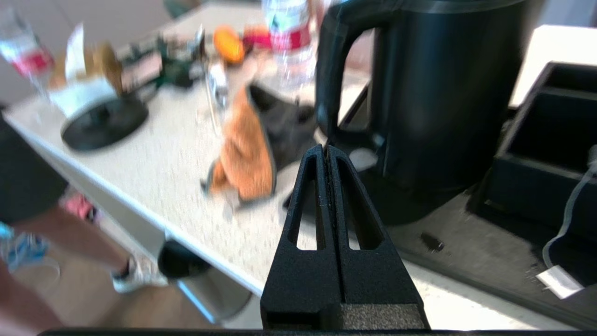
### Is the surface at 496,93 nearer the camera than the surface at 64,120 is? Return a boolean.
True

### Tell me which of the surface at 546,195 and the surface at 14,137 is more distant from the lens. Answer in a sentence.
The surface at 14,137 is the more distant one.

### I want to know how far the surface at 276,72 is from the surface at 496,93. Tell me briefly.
About 39.2 centimeters.

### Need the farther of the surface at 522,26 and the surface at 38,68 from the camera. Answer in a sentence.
That's the surface at 38,68.

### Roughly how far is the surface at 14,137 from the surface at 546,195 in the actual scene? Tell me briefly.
Roughly 90.5 centimeters.

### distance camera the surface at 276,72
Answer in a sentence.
I'd estimate 55.4 centimeters.

